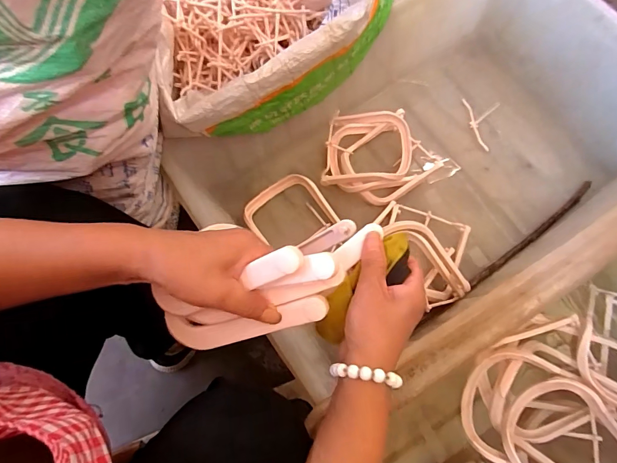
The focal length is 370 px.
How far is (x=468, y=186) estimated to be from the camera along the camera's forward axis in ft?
2.800

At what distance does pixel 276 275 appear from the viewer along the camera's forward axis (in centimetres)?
30.4

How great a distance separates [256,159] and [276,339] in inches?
17.61

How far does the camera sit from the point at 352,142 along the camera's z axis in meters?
0.876

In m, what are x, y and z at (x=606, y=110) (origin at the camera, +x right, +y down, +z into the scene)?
(0.650, -0.263, 0.784)

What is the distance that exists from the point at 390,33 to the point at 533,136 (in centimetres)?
40.7

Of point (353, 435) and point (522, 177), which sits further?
point (522, 177)

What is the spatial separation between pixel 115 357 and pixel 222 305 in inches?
24.49

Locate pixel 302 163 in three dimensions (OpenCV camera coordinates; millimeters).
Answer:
(-13, -162, 909)

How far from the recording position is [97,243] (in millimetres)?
297

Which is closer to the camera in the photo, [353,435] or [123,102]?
[353,435]

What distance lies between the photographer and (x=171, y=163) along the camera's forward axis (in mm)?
663

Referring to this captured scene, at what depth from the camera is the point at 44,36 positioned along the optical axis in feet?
0.735

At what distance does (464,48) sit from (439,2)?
0.229m

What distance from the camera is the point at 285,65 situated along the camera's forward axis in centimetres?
54.8

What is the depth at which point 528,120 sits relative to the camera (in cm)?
86.2

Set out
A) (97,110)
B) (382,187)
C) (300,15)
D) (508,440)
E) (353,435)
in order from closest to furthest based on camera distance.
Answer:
(353,435), (97,110), (508,440), (300,15), (382,187)

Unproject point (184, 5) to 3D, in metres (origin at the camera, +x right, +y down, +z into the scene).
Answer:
(-0.222, -0.407, 0.702)

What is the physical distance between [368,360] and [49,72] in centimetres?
30.1

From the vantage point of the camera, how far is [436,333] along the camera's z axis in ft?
1.716

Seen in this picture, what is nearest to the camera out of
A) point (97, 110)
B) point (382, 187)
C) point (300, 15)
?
point (97, 110)

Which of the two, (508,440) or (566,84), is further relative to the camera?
(566,84)

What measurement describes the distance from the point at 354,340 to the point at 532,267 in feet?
1.233
